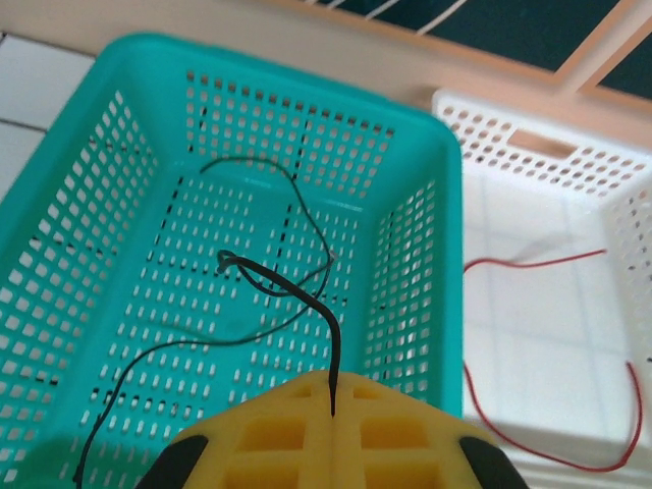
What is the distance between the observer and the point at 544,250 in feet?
1.346

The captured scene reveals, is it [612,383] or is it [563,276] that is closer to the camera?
[612,383]

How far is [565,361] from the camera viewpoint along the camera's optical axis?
14.19 inches

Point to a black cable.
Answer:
[295,290]

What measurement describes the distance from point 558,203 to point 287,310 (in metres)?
0.327

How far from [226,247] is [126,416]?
0.466 ft

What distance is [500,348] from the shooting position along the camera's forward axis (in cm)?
35.2

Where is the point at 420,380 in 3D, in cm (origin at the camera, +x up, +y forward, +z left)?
(-7.9, 23.8, -5.7)

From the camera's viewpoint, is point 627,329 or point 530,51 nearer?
point 530,51

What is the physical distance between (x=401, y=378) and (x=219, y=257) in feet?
0.543

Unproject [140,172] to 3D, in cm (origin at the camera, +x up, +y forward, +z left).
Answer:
(5.9, 32.0, 14.7)

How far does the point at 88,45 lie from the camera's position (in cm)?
38.8

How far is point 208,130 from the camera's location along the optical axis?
335 millimetres

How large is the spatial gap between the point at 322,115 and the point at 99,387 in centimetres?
25.4

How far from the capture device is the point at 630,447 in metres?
0.336

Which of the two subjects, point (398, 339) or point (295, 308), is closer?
point (398, 339)

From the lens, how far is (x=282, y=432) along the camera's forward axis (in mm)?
73

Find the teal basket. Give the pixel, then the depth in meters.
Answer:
[61,153], 0.233 meters

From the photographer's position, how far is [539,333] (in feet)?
1.202
